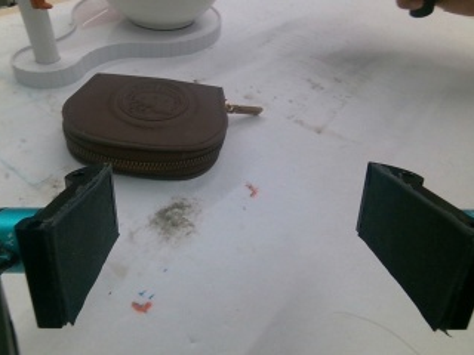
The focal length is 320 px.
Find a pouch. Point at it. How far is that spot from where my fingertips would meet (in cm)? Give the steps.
Where the fingertips would meet: at (236, 198), depth ≈ 11.4 cm
Pouch: at (145, 124), depth ≈ 20.3 cm
Ahead = object depth - fingertip depth = 20.3 - 11.4 = 8.9 cm
Right of the fingertips ≈ -4.9 cm
Down from the fingertips ≈ -4.1 cm
Total distance = √(ahead² + right² + down²) = √(8.9² + (-4.9)² + (-4.1)²) = 11.0 cm
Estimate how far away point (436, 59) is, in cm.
38.9
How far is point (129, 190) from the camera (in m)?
0.200
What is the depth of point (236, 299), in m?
0.158
